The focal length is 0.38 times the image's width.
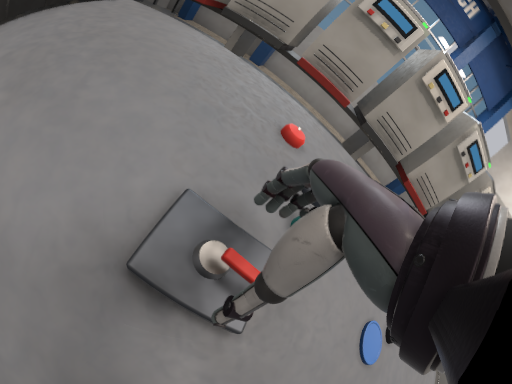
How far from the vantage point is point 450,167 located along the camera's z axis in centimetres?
137.7

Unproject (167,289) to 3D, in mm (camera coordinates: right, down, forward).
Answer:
(-83, 92, 155)

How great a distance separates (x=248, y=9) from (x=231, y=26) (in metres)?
2.63

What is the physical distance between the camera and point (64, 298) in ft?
0.33

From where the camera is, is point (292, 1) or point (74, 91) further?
point (292, 1)

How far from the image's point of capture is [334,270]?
1.104 feet

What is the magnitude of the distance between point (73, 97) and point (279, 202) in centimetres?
36.1

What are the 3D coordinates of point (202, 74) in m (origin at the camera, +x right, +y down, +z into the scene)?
(-0.136, -0.299, 0.422)

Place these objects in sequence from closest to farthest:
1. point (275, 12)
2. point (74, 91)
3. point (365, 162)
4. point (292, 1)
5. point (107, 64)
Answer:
point (74, 91), point (107, 64), point (292, 1), point (275, 12), point (365, 162)

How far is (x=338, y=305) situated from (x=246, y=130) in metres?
0.39

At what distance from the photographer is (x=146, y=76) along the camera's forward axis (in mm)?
306

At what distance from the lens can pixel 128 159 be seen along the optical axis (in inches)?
8.45

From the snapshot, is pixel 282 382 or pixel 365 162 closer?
pixel 282 382

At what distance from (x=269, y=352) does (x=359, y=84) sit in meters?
1.86

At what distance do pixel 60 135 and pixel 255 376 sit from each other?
1.303ft

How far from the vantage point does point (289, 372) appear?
7.19 inches

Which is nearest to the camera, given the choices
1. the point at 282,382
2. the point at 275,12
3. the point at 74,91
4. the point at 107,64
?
the point at 282,382

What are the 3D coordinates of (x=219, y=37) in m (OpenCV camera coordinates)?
(-0.772, -3.268, 3.178)

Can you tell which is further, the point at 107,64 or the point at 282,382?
the point at 107,64

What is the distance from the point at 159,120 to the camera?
0.903 feet

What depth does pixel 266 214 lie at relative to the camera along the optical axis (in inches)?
12.15

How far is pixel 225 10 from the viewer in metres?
1.20

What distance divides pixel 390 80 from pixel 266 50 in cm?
246.6
